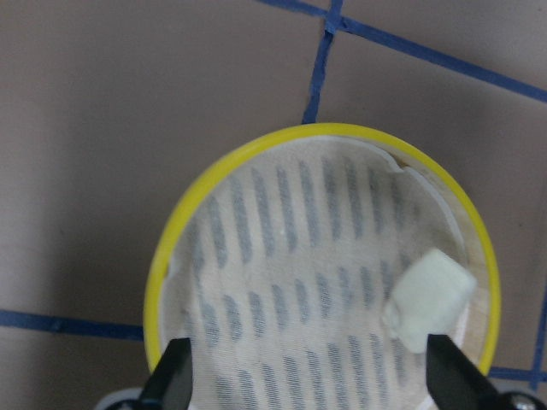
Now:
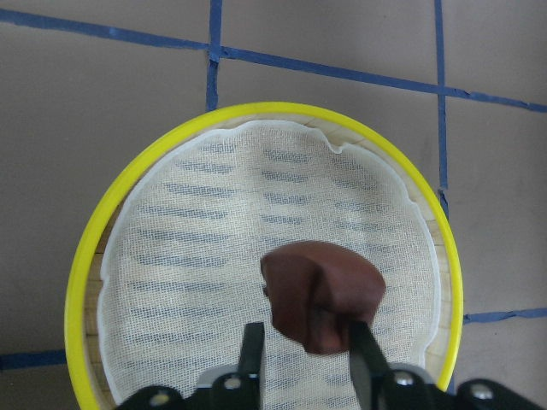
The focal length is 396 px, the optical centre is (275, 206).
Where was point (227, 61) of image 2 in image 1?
[344, 34]
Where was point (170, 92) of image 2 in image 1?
[274, 62]
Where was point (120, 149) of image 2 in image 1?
[209, 119]
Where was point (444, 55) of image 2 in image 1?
out of view
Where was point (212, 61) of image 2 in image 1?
[327, 33]
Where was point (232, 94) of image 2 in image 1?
[341, 75]
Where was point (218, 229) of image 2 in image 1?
moved
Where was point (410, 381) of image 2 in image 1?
on the gripper
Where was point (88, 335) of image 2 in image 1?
moved
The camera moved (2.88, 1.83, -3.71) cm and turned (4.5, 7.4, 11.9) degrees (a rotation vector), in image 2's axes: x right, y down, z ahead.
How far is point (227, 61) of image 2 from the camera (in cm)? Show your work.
Match in image 1: (344, 34)
Lens distortion: small
Without the rotation = (344, 34) rotated by (-4.5, -7.4, -11.9) degrees = (259, 66)
Parallax in x = 259 - 227 = 32 px
Pixels from centre = 259 - 275 = -16 px
Depth = (focal length * move right - pixels from centre * move ahead) / parallax = (396 * 2.88 - (-16) * (-3.71)) / 32 = (1140.48 - 59.36) / 32 = 1081.12 / 32 = 33.8 cm
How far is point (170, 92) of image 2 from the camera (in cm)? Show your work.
Match in image 1: (274, 62)
Lens distortion: small
Without the rotation = (274, 62) rotated by (-4.5, -7.4, -11.9) degrees = (197, 103)
Parallax in x = 197 - 170 = 27 px
Pixels from centre = 197 - 275 = -78 px
Depth = (focal length * move right - pixels from centre * move ahead) / parallax = (396 * 2.88 - (-78) * (-3.71)) / 27 = (1140.48 - 289.38) / 27 = 851.1 / 27 = 31.5 cm
